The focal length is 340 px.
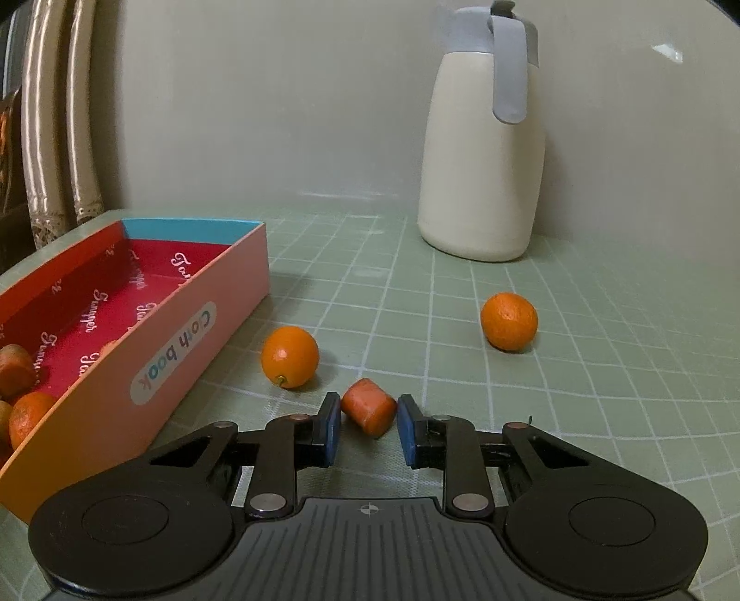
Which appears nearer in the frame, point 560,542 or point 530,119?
point 560,542

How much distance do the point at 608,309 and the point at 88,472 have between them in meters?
0.383

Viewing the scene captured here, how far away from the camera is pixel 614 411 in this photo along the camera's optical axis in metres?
0.166

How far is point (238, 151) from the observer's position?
0.475 meters

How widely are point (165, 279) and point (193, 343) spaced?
0.477 feet

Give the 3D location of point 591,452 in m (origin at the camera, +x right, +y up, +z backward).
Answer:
(0.117, -0.071, -0.144)

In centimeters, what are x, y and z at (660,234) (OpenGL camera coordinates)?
(45.8, 13.0, -38.7)

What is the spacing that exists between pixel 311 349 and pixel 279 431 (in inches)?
3.58

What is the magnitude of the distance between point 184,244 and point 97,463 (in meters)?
0.205

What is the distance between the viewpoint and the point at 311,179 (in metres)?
0.479

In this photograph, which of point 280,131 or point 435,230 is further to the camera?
point 280,131

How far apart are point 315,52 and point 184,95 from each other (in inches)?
9.49

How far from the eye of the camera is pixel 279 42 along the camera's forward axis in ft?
1.224

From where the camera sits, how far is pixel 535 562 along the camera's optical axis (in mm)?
38

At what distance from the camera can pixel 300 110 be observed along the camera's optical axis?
42.7cm

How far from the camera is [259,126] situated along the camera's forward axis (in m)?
0.449

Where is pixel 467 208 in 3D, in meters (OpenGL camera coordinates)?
(0.095, 0.103, -0.309)

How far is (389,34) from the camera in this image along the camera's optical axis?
1.137 ft

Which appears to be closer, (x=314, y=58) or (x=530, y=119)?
(x=530, y=119)

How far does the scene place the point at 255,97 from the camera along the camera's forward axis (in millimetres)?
424

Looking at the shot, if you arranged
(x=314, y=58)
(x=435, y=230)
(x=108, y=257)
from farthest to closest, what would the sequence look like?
(x=314, y=58) → (x=435, y=230) → (x=108, y=257)

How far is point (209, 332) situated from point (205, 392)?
35mm

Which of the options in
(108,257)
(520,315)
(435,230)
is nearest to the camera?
(520,315)
